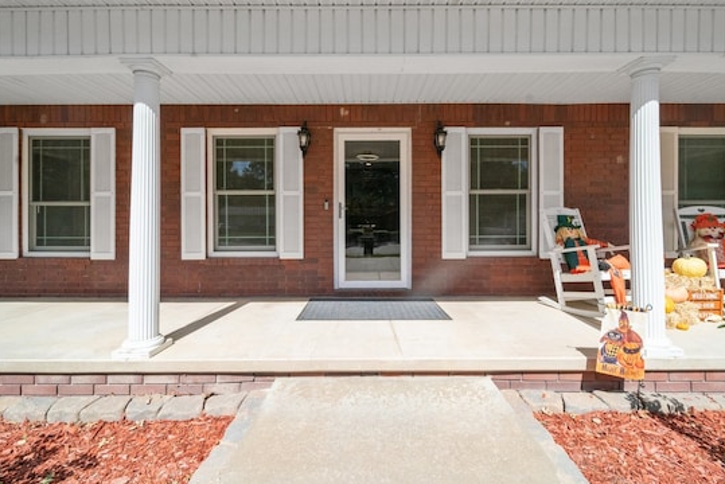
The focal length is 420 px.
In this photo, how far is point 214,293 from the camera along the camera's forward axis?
5.19m

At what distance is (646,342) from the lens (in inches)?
114

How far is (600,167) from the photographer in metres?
4.97

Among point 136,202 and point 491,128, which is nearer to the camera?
point 136,202

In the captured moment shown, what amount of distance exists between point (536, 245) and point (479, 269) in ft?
2.48

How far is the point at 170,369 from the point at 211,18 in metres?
2.51

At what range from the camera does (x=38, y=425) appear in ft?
9.11

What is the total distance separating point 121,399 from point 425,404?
2.01 meters

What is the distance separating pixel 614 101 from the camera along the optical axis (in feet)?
15.8

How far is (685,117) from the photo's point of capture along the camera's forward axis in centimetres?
487

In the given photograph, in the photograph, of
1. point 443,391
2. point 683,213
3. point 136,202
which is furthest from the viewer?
point 683,213

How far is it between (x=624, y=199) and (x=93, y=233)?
20.9 ft

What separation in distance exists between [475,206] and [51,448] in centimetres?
445

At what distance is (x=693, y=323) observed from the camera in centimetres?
359

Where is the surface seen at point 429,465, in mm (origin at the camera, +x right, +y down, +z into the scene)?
(296, 973, 1858)

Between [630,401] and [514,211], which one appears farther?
[514,211]

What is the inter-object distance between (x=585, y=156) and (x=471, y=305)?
2.33 meters

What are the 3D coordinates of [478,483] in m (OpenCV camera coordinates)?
(0.47, 0.98, 1.73)

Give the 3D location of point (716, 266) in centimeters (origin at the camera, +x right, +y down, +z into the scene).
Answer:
(327, 23, 378)

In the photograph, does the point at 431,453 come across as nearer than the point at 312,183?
Yes

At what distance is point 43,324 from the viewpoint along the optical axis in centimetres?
393

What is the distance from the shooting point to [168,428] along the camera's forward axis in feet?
8.81

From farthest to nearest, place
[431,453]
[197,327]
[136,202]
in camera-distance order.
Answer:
[197,327]
[136,202]
[431,453]
